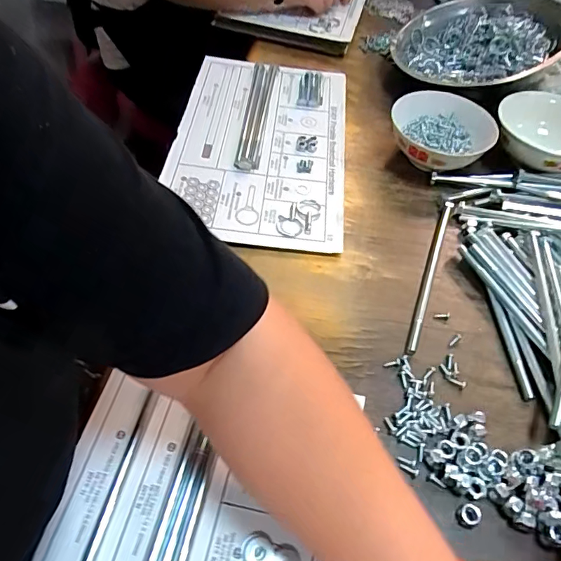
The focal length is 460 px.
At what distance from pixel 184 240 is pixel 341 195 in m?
0.35

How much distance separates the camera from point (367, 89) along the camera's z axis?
73.0 centimetres

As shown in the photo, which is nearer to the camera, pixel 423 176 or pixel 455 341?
pixel 455 341

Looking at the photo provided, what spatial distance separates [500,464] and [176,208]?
32.6 centimetres

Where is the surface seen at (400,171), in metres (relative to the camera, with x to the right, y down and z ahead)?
(0.162, -0.146, 0.623)

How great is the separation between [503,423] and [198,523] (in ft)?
0.90

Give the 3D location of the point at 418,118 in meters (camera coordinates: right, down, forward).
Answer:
(0.187, -0.219, 0.626)

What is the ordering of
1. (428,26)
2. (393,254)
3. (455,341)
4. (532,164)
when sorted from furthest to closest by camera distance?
(428,26) > (532,164) > (393,254) > (455,341)

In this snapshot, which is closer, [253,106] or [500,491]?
[500,491]

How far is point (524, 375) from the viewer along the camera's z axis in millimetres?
438

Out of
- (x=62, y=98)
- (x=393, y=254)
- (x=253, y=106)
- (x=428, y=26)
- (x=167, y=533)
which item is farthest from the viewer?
(x=428, y=26)

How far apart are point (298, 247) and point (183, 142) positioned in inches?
8.76

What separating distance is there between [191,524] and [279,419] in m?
0.14

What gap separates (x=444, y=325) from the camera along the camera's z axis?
18.77 inches

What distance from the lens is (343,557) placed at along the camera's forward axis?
271 mm

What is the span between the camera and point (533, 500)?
0.36m

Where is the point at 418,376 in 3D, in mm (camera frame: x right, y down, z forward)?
(129, 90, 435)

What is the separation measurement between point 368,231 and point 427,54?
40.2 centimetres

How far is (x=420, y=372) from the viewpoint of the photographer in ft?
1.44

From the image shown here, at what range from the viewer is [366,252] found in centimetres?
53.0

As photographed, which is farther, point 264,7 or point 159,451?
point 264,7

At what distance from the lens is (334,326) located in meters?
0.46

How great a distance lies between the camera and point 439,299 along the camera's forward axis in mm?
492
